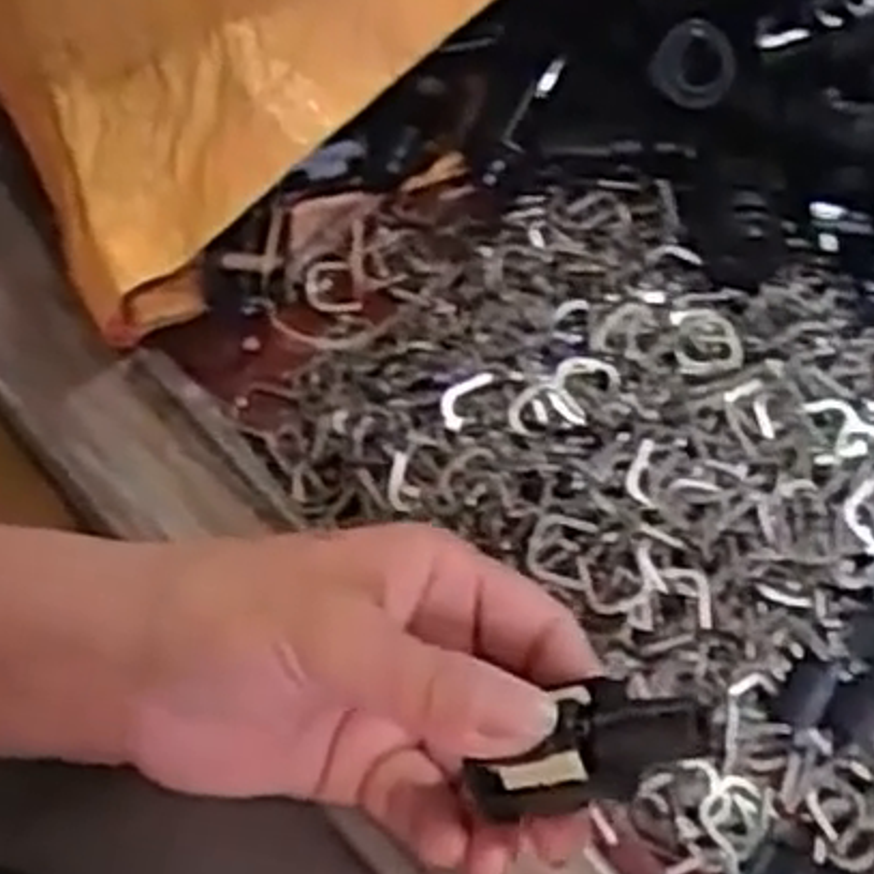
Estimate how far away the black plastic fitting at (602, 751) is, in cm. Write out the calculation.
Edges: (481, 819), (690, 696)
Actual size ≈ 5.2 cm
Size in pixels = sqrt((690 - 481)^2 + (819 - 696)^2) = 243 px
Focal length ≈ 1420 px
Depth = focal length * actual size / size in pixels = 1420 * 5.2 / 243 = 30.4 cm
